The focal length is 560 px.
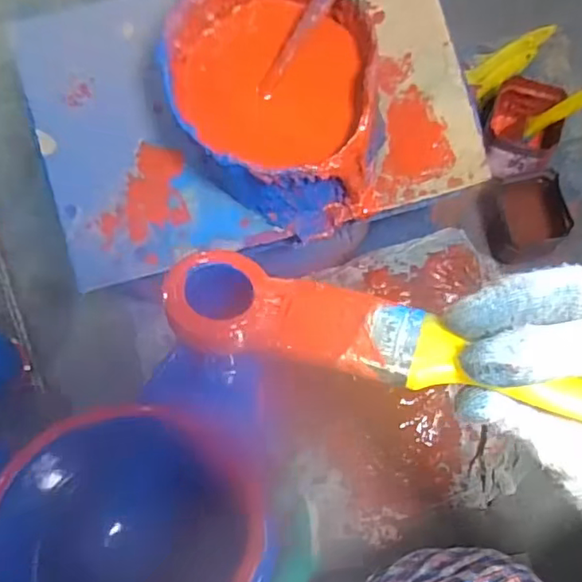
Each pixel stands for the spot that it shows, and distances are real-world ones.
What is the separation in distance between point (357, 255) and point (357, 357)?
1.781 feet

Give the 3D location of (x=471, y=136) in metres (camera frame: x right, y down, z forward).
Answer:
(0.166, -0.133, 0.521)

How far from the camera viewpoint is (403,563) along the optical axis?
1.541 feet

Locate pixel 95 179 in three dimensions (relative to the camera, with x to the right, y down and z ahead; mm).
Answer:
(-163, -88, 572)

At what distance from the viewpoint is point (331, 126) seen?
0.506 m

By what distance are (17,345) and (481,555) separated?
2.120 ft

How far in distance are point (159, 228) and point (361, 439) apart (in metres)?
0.329

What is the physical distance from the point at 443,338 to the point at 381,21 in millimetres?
433

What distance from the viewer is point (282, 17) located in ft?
1.728

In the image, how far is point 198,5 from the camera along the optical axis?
499 mm

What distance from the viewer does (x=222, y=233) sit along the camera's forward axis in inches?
21.41

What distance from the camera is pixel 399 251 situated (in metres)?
0.734

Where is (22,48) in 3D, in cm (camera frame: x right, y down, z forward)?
(-22.2, -19.8, 60.0)

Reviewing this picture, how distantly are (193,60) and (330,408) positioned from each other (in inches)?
14.79

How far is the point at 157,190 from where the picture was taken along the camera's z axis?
1.838 feet

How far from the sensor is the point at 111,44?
0.594m

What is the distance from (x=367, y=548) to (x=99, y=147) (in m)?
0.521

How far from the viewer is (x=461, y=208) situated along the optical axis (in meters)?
0.755
